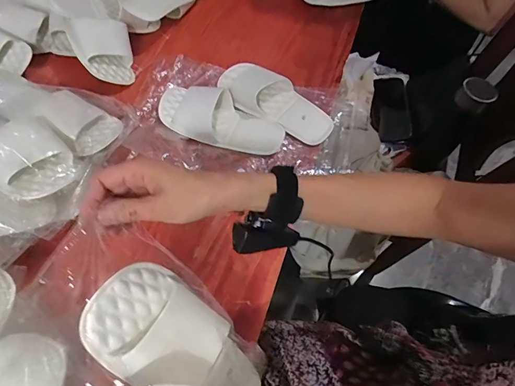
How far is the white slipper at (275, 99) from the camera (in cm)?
71.1
